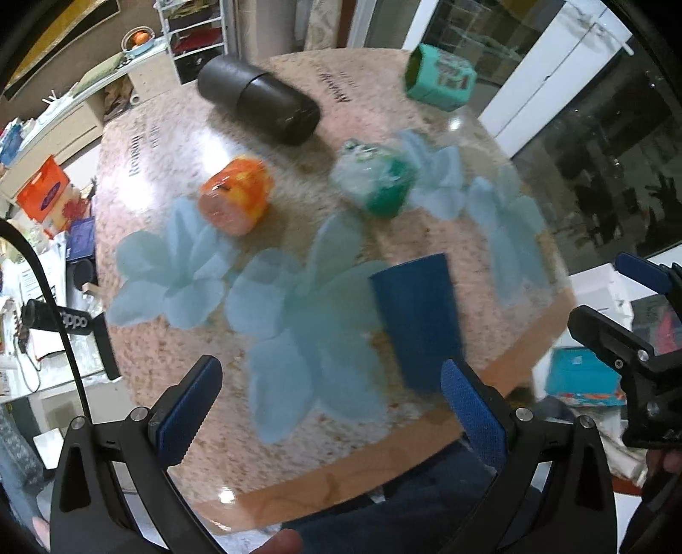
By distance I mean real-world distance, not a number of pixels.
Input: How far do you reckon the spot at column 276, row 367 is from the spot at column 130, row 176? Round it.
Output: The distance is about 32 cm.
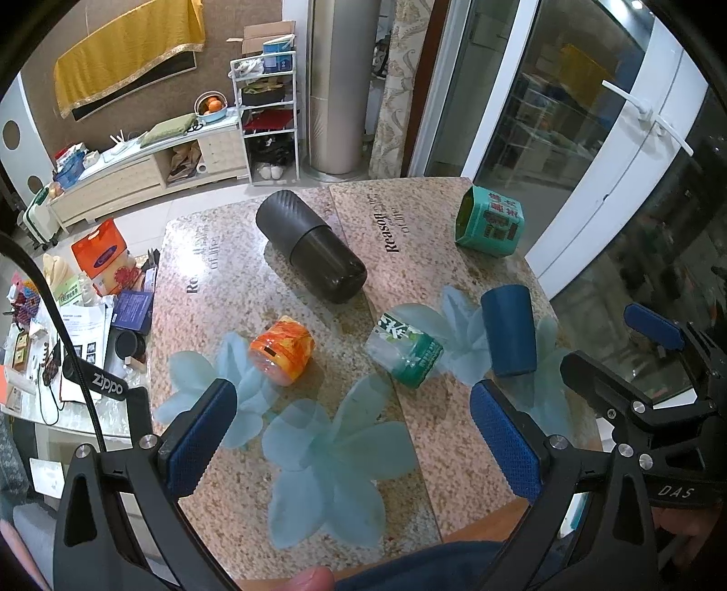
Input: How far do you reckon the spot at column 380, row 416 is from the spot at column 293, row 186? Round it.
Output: The distance is about 159 cm.
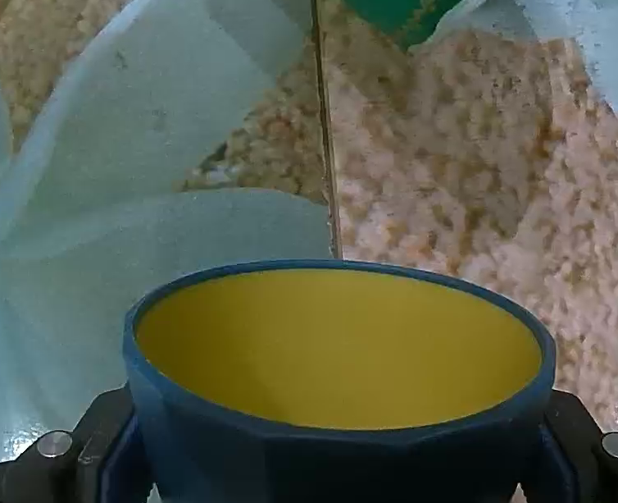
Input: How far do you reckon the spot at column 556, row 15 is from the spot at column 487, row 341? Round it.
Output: The distance is about 10 cm.
